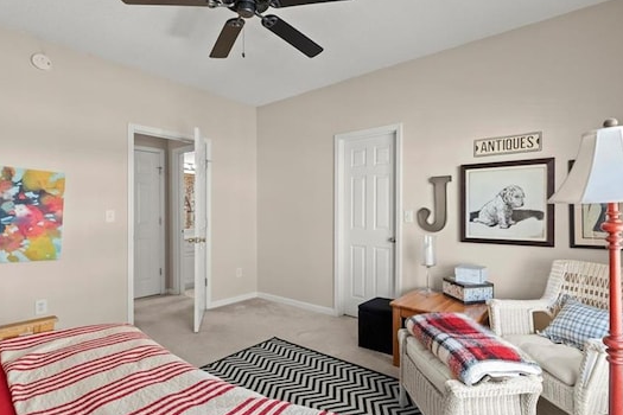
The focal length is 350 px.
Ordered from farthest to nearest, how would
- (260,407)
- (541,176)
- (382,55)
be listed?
(382,55) > (541,176) > (260,407)

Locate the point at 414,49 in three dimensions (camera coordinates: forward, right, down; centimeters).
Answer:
(317, 95, -145)

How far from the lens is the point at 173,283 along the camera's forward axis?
5.37 m

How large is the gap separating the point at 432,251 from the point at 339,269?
1.30 m

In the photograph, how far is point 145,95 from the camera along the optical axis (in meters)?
3.85

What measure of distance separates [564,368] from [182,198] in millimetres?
5025

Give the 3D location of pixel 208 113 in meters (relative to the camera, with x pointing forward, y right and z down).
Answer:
(4.42, -1.27, -1.17)

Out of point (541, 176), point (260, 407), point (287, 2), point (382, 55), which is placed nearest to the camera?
point (260, 407)

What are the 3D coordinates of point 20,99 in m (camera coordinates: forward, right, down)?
(3.09, -2.43, -0.91)

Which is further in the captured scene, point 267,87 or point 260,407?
point 267,87

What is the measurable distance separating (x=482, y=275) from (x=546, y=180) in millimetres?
884

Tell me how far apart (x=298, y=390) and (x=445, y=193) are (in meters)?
2.06

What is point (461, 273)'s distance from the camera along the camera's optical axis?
9.00ft

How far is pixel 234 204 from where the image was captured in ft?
15.4

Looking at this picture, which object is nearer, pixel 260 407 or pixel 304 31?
pixel 260 407

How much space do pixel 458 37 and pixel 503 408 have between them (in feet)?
9.21

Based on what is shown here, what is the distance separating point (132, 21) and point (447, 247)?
10.6 feet

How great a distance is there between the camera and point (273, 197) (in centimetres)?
471

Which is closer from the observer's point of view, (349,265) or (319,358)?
(319,358)

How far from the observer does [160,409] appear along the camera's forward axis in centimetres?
109

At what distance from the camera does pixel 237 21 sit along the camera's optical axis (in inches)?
83.4

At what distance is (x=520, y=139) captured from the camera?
2.72 meters

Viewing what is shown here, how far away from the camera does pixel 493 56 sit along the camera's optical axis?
9.50ft
